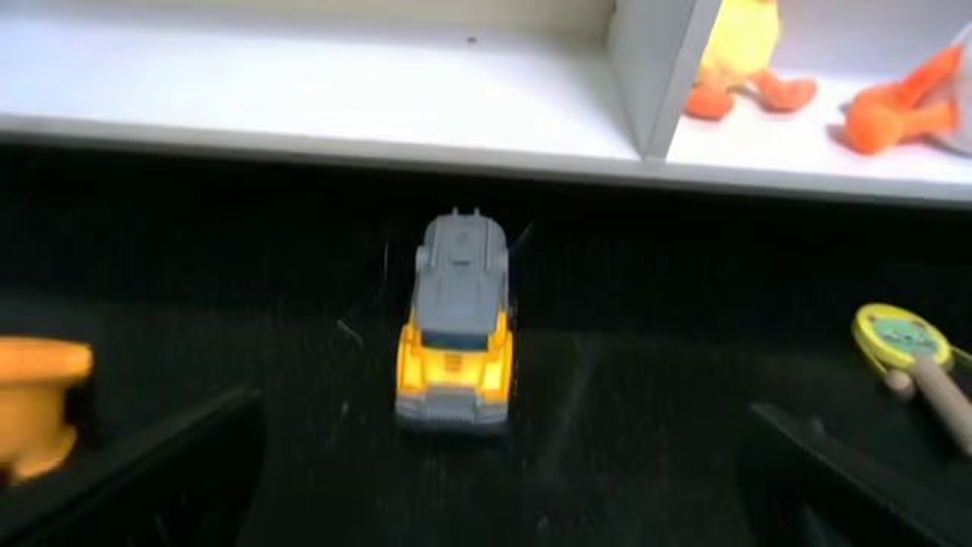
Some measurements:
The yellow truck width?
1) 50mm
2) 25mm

1

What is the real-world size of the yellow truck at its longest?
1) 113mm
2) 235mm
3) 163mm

1

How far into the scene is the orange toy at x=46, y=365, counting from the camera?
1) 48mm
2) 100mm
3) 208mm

3

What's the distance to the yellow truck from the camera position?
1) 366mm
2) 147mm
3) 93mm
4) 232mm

4

